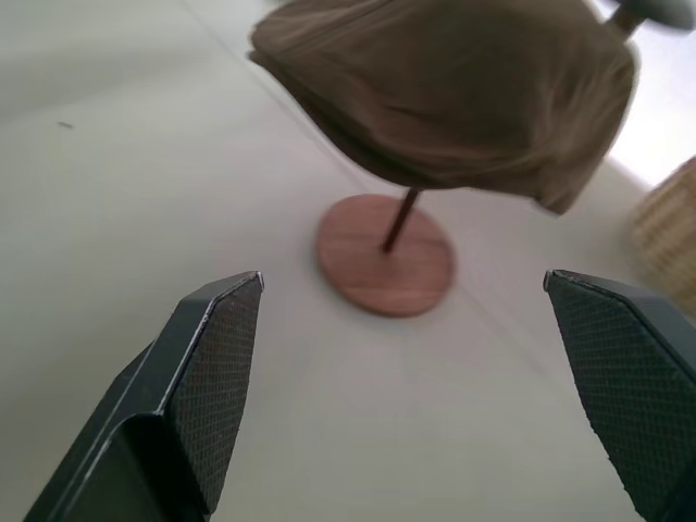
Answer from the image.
How far back from the lens is the spot at (350, 183)? Measure in inches. 18.6 inches.
Would the spot at (612, 445) be more than 1 inch from the camera in this shot? (Y/N) Y.
Need to know the nearer one: the spot at (646, 349) or the spot at (436, 277). The spot at (646, 349).
1.6 inches: is the spot at (589, 317) farther than that from the camera? (Y/N) Y.
